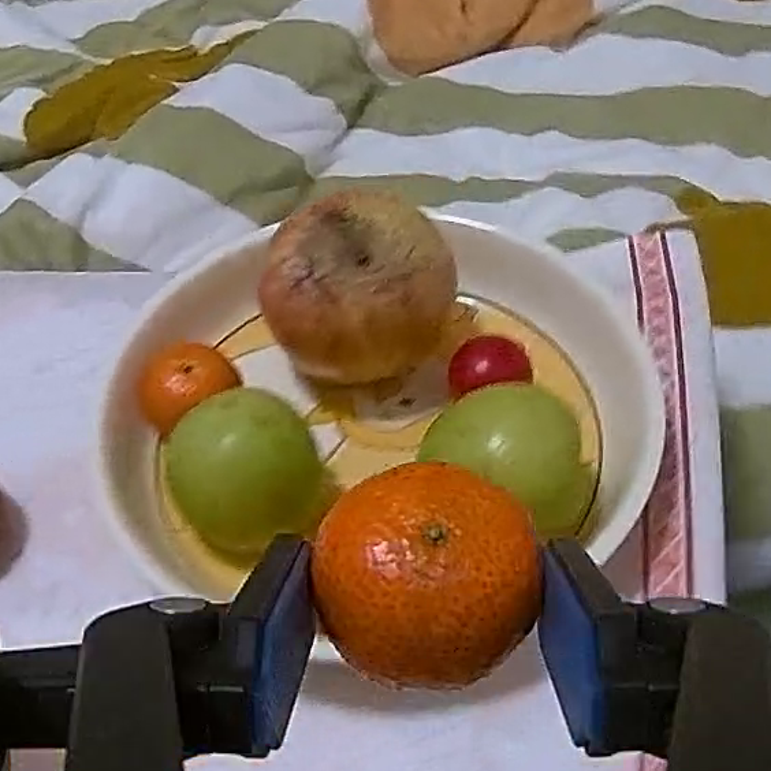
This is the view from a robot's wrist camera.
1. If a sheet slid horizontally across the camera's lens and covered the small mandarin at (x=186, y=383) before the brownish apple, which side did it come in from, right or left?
Left.
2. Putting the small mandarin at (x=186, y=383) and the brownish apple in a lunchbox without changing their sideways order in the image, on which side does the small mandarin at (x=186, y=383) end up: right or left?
Left.
